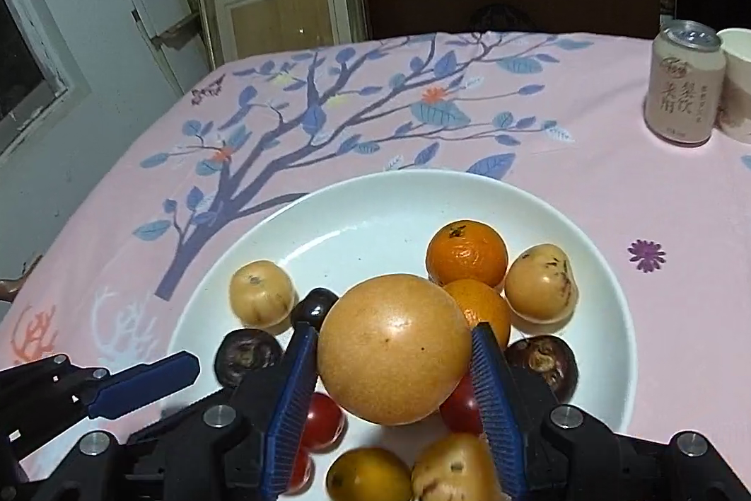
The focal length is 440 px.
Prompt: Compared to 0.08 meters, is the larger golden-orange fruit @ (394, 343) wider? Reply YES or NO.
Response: NO

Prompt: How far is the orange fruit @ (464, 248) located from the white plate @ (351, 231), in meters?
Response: roughly 0.097 meters

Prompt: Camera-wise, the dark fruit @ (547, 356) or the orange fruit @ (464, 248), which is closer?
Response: The dark fruit, I think.

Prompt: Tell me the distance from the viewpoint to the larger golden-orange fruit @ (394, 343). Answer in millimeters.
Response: I'd say 107 millimeters.

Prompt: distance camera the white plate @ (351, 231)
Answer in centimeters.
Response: Roughly 29.9 centimeters.

